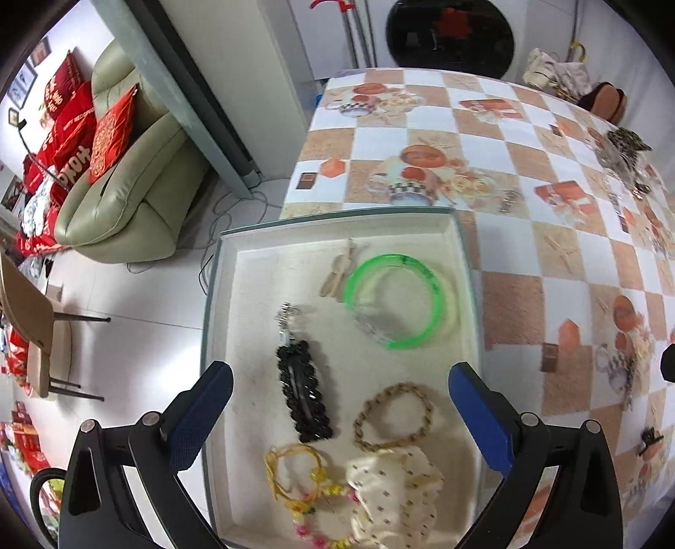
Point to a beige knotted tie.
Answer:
[339, 270]

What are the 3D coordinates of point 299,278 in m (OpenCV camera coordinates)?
(-0.036, -0.009, 0.226)

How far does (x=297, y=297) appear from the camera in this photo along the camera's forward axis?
22.1 cm

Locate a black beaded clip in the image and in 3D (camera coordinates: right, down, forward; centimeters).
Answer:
(304, 390), at (-2.7, 7.6, 18.4)

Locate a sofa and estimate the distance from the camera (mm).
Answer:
[126,202], 513 mm

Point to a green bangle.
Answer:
(394,307)

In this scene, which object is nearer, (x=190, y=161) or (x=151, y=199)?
(x=151, y=199)

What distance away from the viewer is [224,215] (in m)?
1.018

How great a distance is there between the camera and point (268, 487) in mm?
166

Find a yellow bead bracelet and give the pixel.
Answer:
(295, 472)

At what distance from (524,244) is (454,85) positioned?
0.980ft

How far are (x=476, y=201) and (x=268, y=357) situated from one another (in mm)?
246

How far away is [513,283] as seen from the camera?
195mm

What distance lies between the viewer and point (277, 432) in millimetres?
183

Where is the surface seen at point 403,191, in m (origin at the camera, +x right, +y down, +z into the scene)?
(0.063, -0.097, 0.244)

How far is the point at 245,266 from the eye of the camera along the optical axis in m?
0.241

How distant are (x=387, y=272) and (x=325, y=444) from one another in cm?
14.8

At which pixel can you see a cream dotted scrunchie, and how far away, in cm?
(392, 494), 11.3 cm

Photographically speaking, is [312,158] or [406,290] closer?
[406,290]

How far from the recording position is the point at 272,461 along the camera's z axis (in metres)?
0.169

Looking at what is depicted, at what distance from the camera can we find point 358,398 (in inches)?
7.24

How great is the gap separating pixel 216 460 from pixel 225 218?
1034mm

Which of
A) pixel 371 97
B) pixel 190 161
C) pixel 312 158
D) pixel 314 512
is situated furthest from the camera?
pixel 190 161
